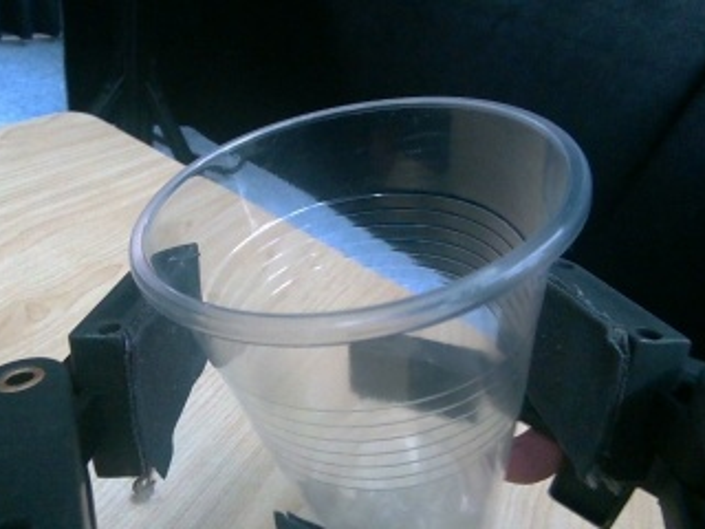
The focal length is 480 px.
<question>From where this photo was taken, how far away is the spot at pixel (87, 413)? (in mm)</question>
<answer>about 65 millimetres</answer>
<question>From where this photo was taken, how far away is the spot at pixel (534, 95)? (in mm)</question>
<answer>about 912 millimetres</answer>
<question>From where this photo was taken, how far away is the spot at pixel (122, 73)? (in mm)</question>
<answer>about 1185 millimetres</answer>
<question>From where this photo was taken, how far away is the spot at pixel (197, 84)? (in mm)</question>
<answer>about 1276 millimetres</answer>
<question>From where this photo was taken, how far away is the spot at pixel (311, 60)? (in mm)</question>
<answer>about 1096 millimetres</answer>
